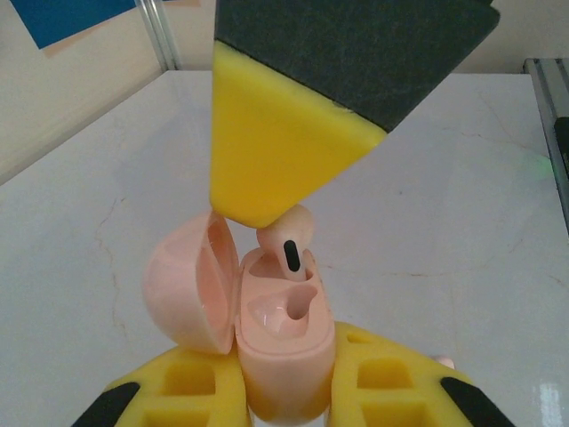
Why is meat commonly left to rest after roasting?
Resting allows the juices to redistribute, so that the meat stays moist when it is carved.
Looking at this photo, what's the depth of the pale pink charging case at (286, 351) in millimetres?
65
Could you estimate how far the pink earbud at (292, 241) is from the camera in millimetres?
82
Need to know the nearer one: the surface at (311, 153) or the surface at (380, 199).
surface at (311, 153)
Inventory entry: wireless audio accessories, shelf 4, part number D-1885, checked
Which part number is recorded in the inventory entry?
The recorded part number is D-1885.
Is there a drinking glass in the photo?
No, there is no drinking glass in the photo.
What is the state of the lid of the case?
Open
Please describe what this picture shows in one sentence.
Yellow and black gripper fingers are positioned around a pale pink earbud case, with an earbud at its opening, above a pale, glossy surface.
